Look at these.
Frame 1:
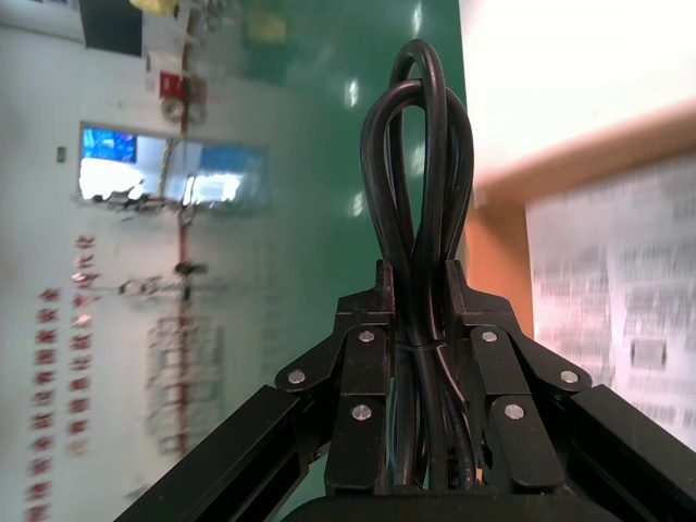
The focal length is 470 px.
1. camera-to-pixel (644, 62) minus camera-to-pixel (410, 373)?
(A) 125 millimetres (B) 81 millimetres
B
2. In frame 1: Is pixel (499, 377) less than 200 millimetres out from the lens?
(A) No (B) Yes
B
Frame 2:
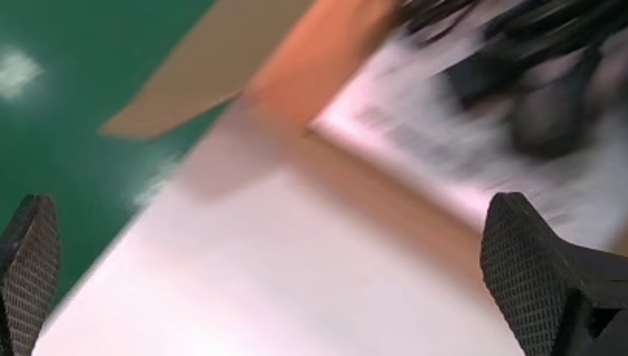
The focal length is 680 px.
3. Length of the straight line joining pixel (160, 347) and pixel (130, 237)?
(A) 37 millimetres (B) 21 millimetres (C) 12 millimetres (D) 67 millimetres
D
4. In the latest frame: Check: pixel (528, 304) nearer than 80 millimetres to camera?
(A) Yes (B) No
B
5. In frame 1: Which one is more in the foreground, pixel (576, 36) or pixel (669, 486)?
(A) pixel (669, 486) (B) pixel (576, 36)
A
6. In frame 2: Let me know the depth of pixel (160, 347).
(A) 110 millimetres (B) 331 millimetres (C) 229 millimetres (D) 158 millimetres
B
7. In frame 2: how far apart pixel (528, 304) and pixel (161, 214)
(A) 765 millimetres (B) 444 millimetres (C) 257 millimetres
C
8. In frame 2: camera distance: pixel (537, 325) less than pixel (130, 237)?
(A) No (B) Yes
B
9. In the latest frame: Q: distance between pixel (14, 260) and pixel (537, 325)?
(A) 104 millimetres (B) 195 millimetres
A
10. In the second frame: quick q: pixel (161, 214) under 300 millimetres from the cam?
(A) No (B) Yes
A
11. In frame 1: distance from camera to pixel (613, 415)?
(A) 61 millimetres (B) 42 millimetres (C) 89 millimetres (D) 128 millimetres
C
